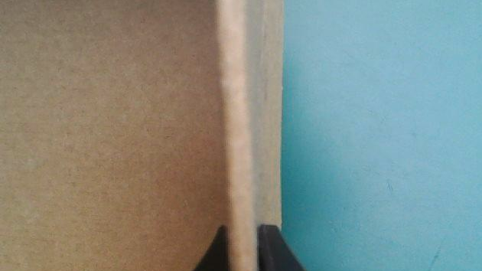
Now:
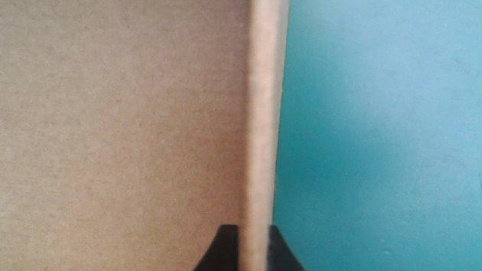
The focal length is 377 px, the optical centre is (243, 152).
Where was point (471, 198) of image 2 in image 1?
[389, 194]
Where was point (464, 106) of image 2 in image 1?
[381, 138]
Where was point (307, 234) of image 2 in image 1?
[289, 216]
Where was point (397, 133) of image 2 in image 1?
[344, 152]
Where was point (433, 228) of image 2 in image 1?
[367, 213]
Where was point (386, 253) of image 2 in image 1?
[339, 229]
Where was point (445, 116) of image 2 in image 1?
[371, 143]
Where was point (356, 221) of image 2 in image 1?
[320, 207]
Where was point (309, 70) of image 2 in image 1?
[294, 113]
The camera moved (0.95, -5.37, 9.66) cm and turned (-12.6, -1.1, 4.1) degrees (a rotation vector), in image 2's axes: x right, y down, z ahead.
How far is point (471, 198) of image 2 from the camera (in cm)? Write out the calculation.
Same point in image 1: (389, 194)
Lens distortion: small
With the camera's turn undone = (389, 194) rotated by (12.6, 1.1, -4.1) degrees = (398, 100)
Disparity in y = 100 - 198 = -98 px
Pixels from centre = 100 - 152 = -52 px
Depth = (focal length · move down - pixels from centre · move ahead) / disparity = (377 · (-5.37) - (-52) · 9.66) / (-98) = (-2024.49 - (-502.32)) / (-98) = -1522.17 / (-98) = 15.5 cm
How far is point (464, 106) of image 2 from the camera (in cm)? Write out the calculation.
Same point in image 1: (381, 138)
Lens distortion: small
With the camera's turn undone = (381, 138) rotated by (12.6, 1.1, -4.1) degrees = (390, 42)
Disparity in x = 390 - 464 = -74 px
Pixels from centre = 390 - 243 = 147 px
Depth = (focal length · move right - pixels from centre · move ahead) / disparity = (377 · 0.95 - 147 · 9.66) / (-74) = (358.15 - 1420.02) / (-74) = -1061.87 / (-74) = 14.3 cm
